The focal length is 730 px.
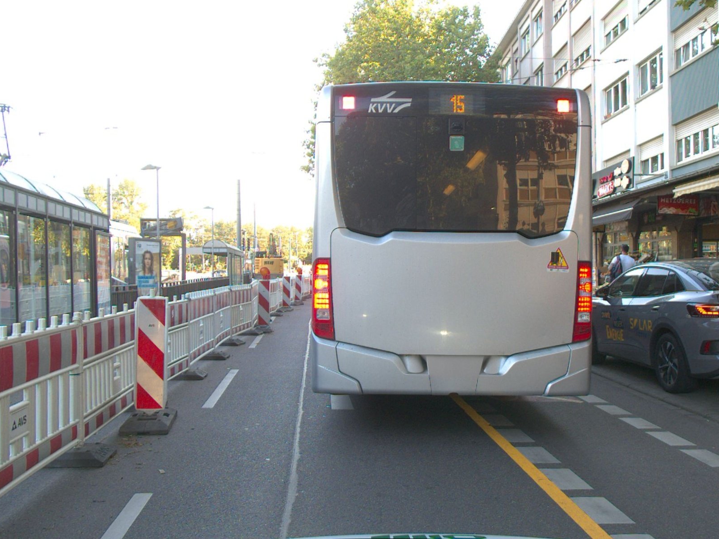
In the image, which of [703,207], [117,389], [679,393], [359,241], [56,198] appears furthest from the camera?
[703,207]

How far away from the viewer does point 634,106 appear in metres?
26.1

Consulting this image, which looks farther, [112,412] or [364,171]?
[112,412]

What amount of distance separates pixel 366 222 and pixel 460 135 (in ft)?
3.56

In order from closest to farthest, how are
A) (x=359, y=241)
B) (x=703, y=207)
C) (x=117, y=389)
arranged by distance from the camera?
(x=359, y=241) → (x=117, y=389) → (x=703, y=207)

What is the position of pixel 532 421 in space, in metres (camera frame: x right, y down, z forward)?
(1.56, 1.31, 6.52)

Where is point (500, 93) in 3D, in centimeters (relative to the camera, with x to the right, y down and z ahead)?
(122, -145, 620)

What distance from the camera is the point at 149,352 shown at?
698 centimetres

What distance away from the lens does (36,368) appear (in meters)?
4.92

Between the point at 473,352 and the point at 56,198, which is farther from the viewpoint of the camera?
the point at 56,198

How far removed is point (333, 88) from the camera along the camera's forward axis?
634 cm

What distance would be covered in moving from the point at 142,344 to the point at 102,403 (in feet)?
2.63

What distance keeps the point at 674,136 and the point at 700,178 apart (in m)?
6.25

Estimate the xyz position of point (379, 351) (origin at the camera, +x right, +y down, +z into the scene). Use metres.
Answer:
(0.17, 0.67, 6.26)

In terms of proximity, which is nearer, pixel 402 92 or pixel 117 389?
pixel 402 92

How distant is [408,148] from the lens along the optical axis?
626 cm

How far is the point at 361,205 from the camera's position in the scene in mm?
6310

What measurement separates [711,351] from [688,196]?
43.8 feet

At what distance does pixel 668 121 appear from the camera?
2254cm

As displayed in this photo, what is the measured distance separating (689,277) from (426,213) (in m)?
4.50

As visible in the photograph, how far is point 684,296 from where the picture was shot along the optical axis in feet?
28.9

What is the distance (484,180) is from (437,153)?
0.46 m

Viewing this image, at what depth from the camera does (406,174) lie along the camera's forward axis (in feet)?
20.4
